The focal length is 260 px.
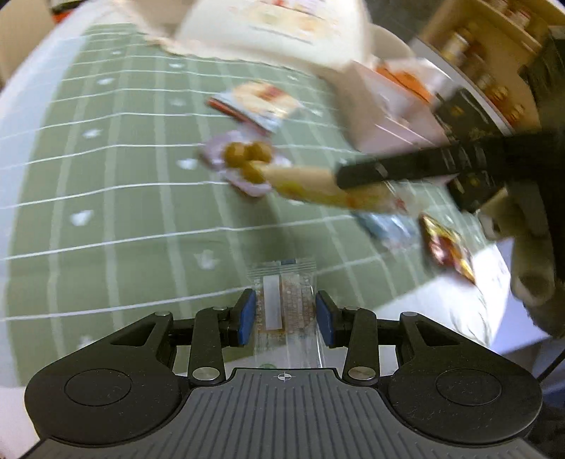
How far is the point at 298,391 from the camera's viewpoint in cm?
5.5

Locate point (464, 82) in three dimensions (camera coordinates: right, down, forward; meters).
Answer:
(0.924, -0.769, 0.942)

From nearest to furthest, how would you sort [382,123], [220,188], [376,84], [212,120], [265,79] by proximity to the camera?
1. [220,188]
2. [212,120]
3. [382,123]
4. [265,79]
5. [376,84]

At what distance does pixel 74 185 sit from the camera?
0.17m

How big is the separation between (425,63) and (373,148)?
1.005 ft

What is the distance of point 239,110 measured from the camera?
0.28 meters

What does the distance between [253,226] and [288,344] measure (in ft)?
0.37

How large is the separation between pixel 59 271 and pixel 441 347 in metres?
0.22

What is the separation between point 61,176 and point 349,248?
0.28 m

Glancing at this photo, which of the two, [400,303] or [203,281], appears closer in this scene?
[203,281]

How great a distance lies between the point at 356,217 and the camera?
28.2cm

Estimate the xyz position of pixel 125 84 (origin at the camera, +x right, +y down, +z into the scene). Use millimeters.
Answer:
(-195, -186, 246)

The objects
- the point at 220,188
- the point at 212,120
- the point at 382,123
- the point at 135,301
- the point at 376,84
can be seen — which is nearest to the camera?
the point at 135,301

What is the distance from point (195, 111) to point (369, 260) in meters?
0.25

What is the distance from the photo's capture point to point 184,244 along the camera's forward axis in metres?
0.19

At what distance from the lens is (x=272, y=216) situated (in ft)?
0.78

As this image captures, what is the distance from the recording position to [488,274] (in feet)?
1.21

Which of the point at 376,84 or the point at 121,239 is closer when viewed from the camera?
the point at 121,239

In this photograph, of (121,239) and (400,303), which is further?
(400,303)

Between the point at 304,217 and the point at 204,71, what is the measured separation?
0.859ft

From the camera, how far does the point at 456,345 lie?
2.47 inches

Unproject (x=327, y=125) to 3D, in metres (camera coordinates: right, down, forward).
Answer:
(0.065, -0.156, 0.356)

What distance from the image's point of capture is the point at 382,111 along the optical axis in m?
0.31
